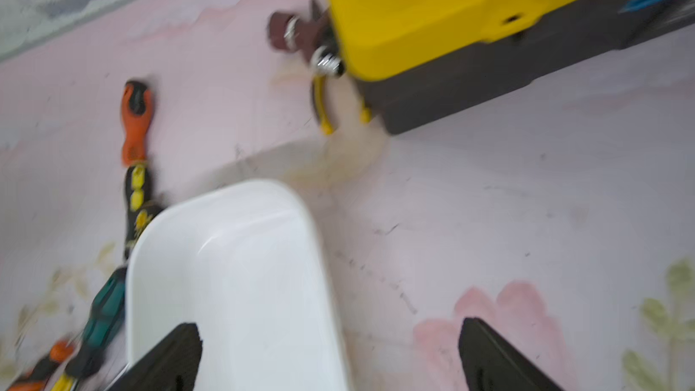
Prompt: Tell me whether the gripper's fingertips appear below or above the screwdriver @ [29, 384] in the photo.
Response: Above

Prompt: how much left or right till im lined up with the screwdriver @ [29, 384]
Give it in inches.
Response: 12.0 to the left

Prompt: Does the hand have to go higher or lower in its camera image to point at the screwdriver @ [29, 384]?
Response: down

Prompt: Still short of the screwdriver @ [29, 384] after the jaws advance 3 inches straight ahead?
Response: Yes

